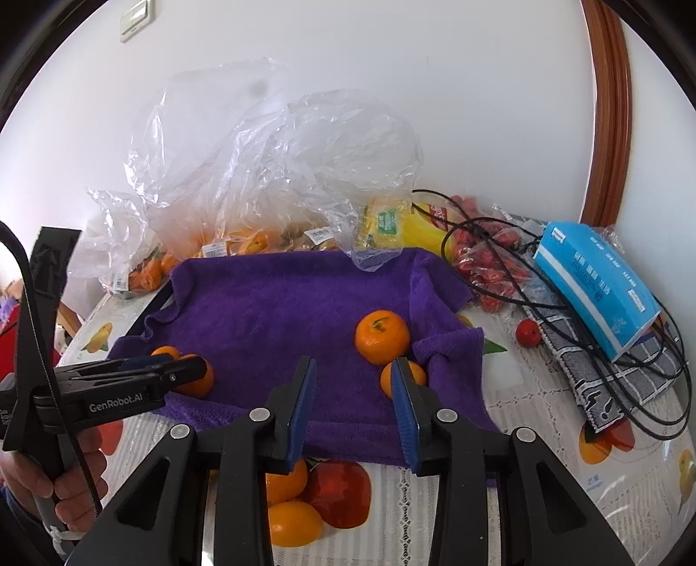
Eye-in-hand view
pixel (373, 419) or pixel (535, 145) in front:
Pixel (373, 419).
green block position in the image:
Not found.
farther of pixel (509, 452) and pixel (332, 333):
Pixel (332, 333).
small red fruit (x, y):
(529, 333)
